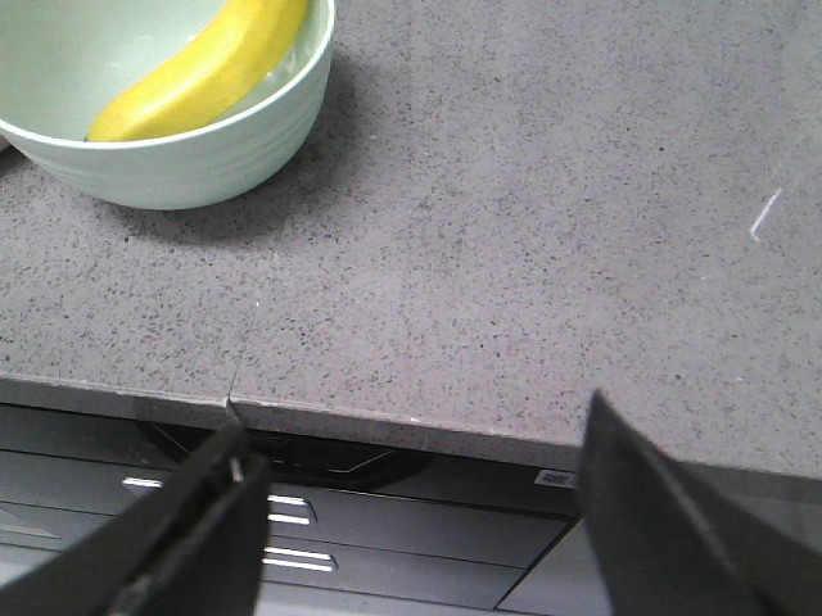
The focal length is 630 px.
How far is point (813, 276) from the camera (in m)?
0.366
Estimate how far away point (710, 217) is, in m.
0.390
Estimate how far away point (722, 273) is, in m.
0.366
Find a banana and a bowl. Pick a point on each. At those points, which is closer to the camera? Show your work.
Banana: pixel (207, 71), depth: about 35.7 cm
Bowl: pixel (194, 159), depth: about 30.1 cm
Depths: 30.1 < 35.7
Closer: bowl
